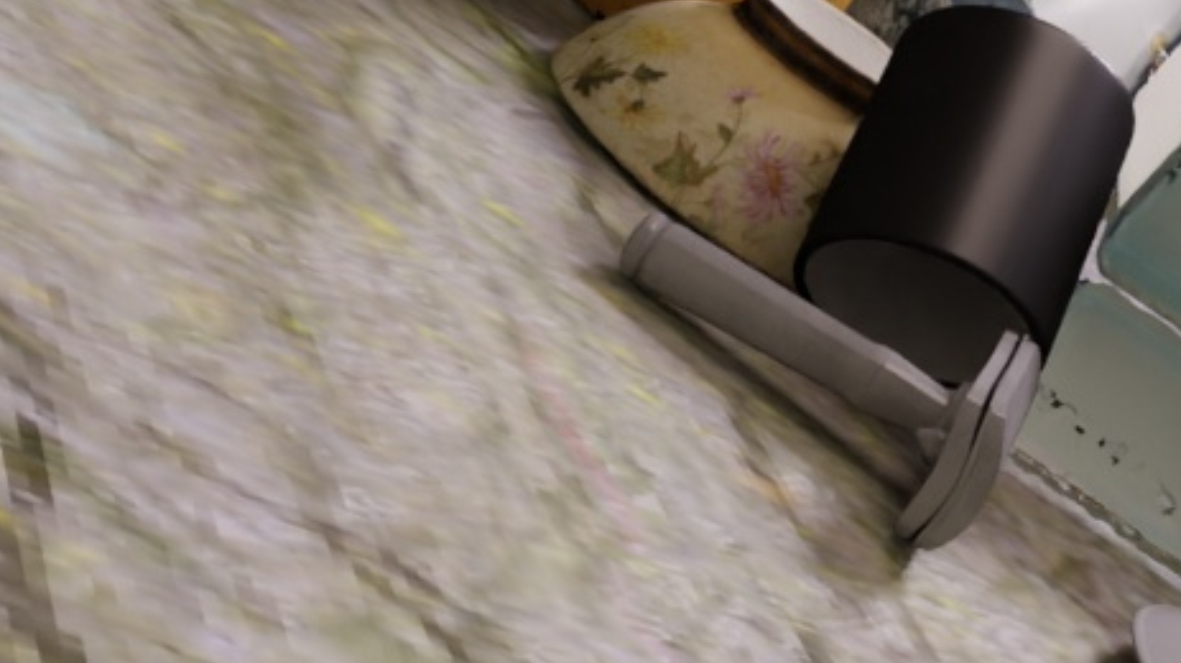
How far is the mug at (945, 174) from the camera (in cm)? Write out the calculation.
Opposite edges: (1051, 23), (896, 353)
Physical size ≈ 11.0 cm
Apparent size = √((1051 - 896)² + (353 - 23)²) = 365 px
Focal length ≈ 2340 px
Distance from the camera = focal length · physical size / apparent size = 2340 · 11.0 / 365 = 70.5 cm
